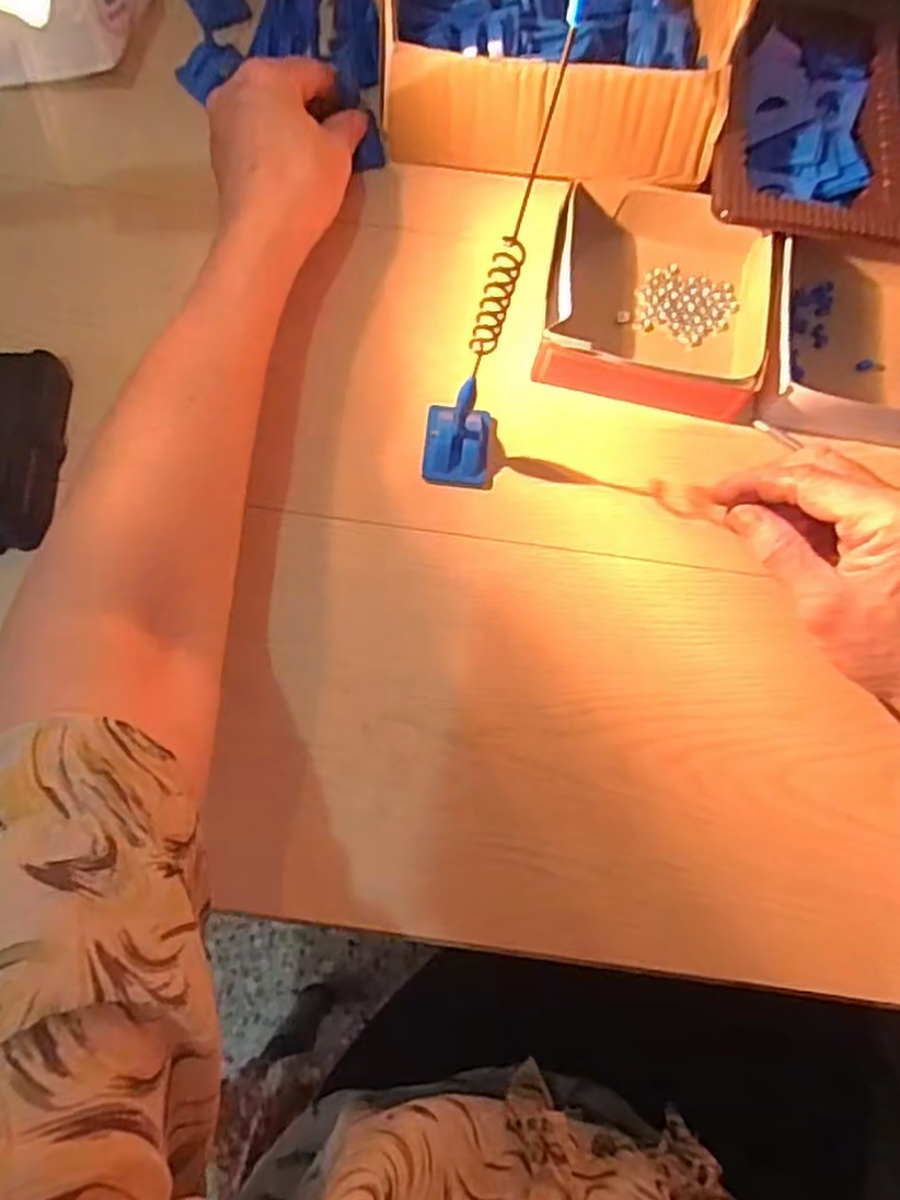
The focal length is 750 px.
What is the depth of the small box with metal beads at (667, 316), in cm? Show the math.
Opposite edges: (548, 279), (769, 318)
Physical size ≈ 12.7 cm
Size in the image = √((769 - 548)² + (318 - 279)²) = 224 px
Depth = focal length · physical size / size in the image = 750 · 12.7 / 224 = 42.5 cm
